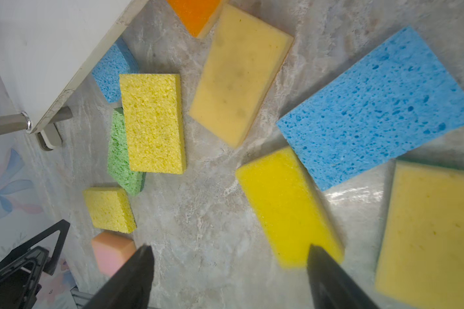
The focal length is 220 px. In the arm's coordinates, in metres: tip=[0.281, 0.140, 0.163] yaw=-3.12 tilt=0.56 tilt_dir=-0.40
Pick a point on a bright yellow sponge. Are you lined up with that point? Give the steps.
Bright yellow sponge: pixel (286, 204)
Spot straight below the gripper: (300, 156)
Error right in the image: about -0.009 m
Error up in the image: about -0.048 m
Image right, in the arm's axes = (cos(yaw), sin(yaw)) = (cos(-3.12), sin(-3.12)) = (-1.000, -0.022)
Image up, in the arm's axes = (-sin(yaw), cos(yaw)) = (0.022, -1.000)
Move = error right * image right + error up * image up = -0.009 * (-1.000, -0.022) + (-0.048) * (0.022, -1.000) = (0.008, 0.048) m
New position = tip + move = (0.281, 0.140) + (0.008, 0.048) = (0.289, 0.188) m
Distance to move = sqrt(0.008^2 + 0.048^2) = 0.049 m
Lined up (within 0.02 m)? 0.049 >= 0.02, so no
